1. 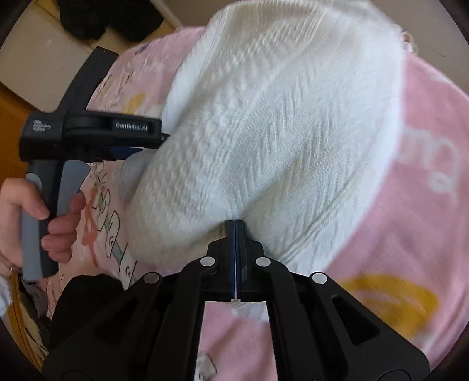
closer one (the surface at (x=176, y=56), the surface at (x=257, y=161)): the surface at (x=257, y=161)
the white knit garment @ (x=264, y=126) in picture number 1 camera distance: 0.110m
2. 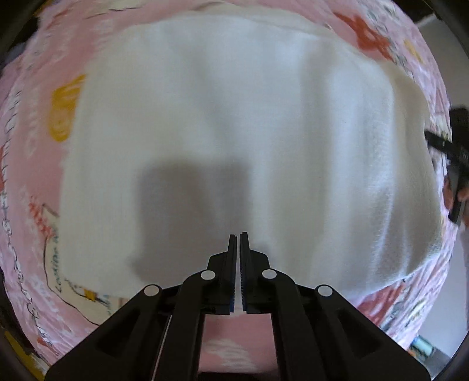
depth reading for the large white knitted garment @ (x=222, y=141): 0.153m
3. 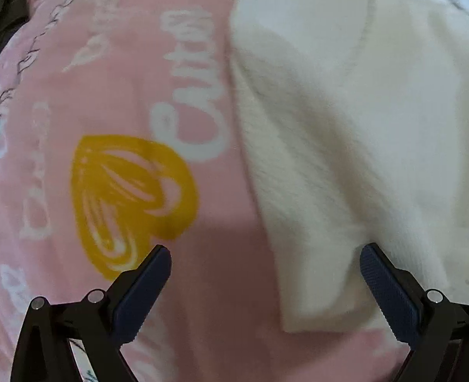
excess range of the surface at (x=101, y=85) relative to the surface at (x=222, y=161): 0.028m
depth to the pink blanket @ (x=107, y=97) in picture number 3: 0.179m
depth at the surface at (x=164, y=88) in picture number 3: 0.170m
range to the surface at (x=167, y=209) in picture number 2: 0.153m
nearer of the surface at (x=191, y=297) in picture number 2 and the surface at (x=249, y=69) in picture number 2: the surface at (x=191, y=297) in picture number 2
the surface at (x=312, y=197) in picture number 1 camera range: 0.103m
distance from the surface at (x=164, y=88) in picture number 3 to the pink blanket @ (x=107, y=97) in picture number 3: 0.059m
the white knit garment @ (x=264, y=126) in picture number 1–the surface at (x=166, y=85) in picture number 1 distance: 0.328m
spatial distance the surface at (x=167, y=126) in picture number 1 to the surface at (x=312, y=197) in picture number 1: 0.182m
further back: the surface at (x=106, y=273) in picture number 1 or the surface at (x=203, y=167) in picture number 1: the surface at (x=106, y=273) in picture number 1
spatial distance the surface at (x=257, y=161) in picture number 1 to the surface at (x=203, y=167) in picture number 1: 0.035m
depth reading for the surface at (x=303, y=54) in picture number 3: 0.144m
